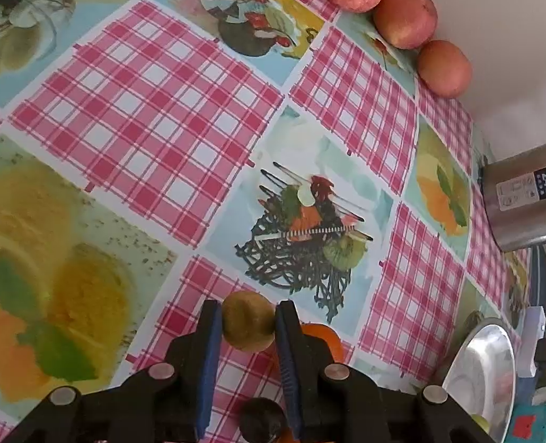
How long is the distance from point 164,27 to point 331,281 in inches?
7.74

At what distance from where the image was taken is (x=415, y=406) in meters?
0.068

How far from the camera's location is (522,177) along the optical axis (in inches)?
12.45

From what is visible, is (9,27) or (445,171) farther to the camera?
(445,171)

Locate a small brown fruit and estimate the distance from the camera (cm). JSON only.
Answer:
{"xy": [247, 319], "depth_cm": 12.2}

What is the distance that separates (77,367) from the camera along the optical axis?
11.7 centimetres

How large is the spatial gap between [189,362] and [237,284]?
8.9 centimetres

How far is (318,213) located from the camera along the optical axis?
206mm

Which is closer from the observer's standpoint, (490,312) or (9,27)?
(9,27)

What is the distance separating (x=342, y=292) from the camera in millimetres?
204

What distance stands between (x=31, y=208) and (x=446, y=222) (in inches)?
12.88

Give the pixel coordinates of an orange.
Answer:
[323,340]

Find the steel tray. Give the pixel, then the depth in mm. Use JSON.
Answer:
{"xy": [476, 374], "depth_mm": 285}

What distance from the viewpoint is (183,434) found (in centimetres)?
6.2

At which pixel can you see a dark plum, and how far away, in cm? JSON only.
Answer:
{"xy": [261, 421], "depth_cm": 13.8}

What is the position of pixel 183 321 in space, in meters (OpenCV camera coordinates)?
(-0.043, 0.049, 0.149)

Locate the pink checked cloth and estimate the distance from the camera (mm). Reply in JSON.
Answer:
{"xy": [143, 105], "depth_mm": 160}

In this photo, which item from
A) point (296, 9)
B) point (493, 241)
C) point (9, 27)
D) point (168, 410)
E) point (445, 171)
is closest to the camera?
point (168, 410)

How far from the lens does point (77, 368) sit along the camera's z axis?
0.384ft

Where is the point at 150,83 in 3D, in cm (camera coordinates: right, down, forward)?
(-6.9, -8.0, 16.4)

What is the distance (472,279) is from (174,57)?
34.3 centimetres

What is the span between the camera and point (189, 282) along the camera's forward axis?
155 mm
